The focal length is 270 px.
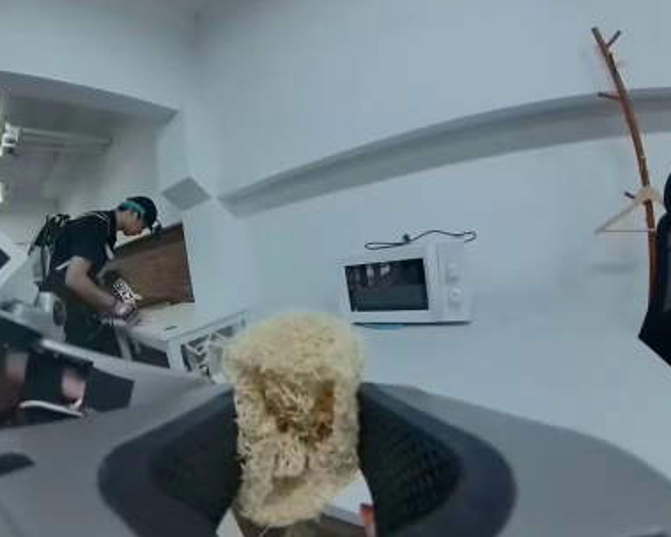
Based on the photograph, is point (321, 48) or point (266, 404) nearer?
point (266, 404)

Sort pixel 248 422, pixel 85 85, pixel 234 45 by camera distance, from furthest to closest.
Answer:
pixel 234 45
pixel 85 85
pixel 248 422

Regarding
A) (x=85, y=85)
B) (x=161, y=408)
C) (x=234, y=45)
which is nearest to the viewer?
(x=161, y=408)

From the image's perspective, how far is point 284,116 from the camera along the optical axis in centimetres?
134.1

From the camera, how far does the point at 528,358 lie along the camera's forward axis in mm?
510

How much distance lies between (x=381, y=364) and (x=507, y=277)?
83.5cm

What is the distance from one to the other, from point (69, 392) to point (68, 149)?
448.5 cm

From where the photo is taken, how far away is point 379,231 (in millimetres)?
1354

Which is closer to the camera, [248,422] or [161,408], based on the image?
[161,408]

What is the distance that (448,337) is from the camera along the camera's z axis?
0.719 metres

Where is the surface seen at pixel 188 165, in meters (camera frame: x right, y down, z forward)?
(-0.932, -0.659, 1.478)

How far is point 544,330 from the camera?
61.4 centimetres

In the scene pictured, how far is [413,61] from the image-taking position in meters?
1.027

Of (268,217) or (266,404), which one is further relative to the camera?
(268,217)

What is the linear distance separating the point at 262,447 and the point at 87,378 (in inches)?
3.44

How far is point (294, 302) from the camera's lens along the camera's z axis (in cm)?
163.7

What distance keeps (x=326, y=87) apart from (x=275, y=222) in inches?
33.09

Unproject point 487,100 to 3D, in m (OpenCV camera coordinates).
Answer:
(0.650, -0.680, 0.932)

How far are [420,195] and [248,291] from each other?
1.270 metres

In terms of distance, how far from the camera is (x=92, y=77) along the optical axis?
3.143 feet

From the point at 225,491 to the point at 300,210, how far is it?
1528mm

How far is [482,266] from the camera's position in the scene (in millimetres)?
1161

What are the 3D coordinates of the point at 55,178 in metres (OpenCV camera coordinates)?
(-5.580, -1.778, 3.493)
